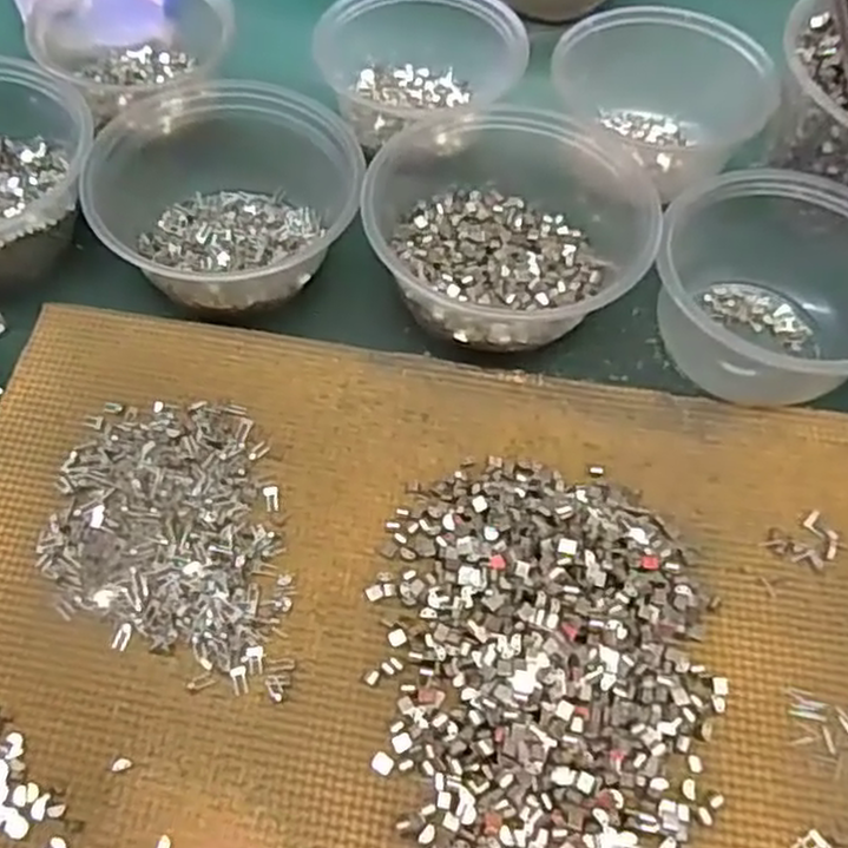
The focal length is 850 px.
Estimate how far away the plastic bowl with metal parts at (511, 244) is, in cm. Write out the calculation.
Opposite edges: (361, 223), (664, 223)
Actual size ≈ 15.3 cm
Size in pixels = 664 - 361 = 303 px
Distance from the camera = focal length * actual size / size in pixels = 850 * 15.3 / 303 = 42.9 cm
